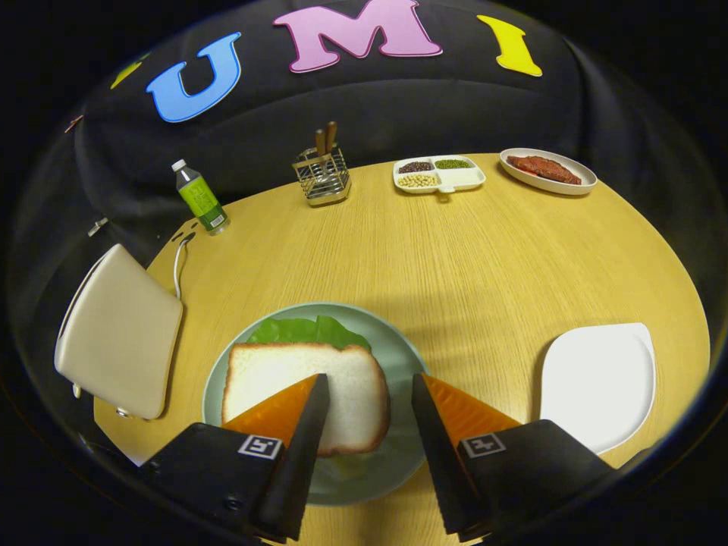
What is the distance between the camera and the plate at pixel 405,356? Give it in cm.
17.5 cm
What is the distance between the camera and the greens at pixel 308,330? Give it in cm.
19.6 cm
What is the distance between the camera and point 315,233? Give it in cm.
36.5 cm
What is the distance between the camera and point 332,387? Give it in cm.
14.7 cm
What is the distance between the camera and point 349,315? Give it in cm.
20.2 cm
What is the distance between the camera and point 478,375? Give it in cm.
16.5 cm
